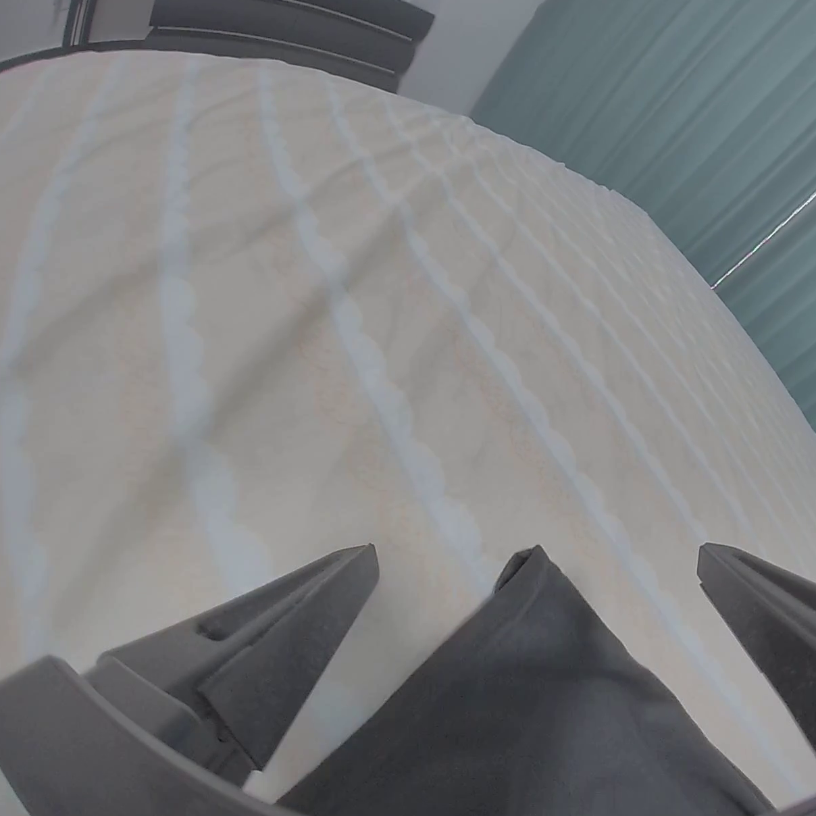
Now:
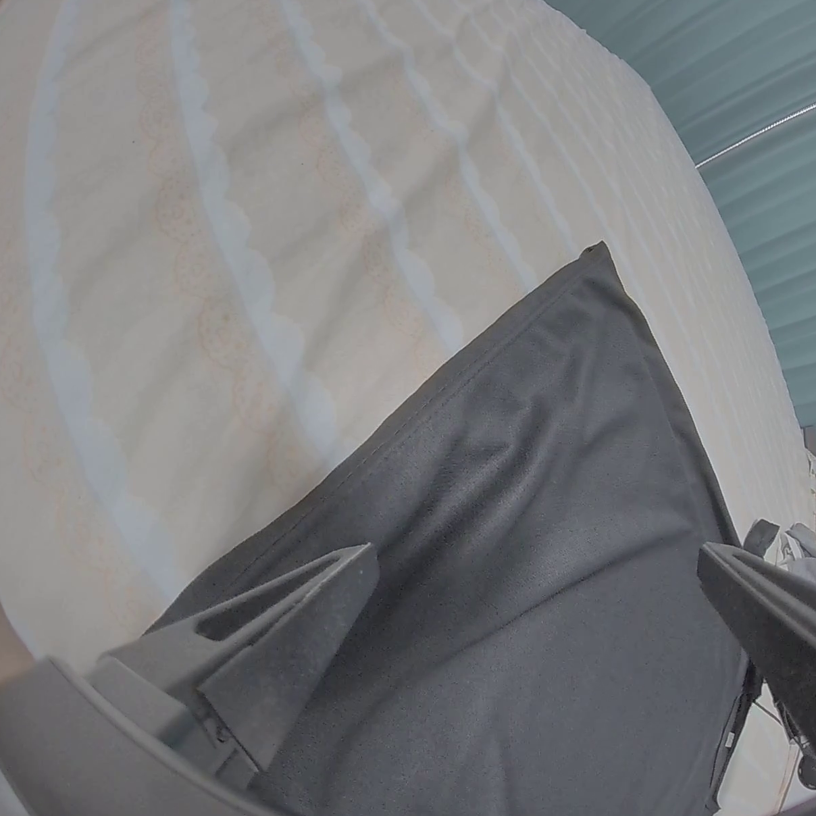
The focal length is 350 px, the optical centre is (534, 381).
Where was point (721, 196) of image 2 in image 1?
[751, 308]
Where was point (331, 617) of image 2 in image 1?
on the gripper
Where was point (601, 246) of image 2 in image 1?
[552, 547]
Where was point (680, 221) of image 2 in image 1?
[712, 373]
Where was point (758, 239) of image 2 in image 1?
[801, 345]
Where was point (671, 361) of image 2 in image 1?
[711, 674]
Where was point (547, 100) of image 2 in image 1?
[476, 254]
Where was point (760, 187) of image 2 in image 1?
[789, 289]
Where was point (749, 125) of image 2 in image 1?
[763, 225]
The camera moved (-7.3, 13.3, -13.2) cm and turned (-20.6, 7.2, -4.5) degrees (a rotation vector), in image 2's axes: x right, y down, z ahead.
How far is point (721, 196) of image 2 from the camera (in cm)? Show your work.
In image 1: (751, 308)
Lens distortion: too large to triangulate
Estimated depth ≈ 125.4 cm
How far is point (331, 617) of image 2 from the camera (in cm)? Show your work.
In image 1: it moves with the camera, so can't triangulate
Estimated depth ≈ 6.9 cm
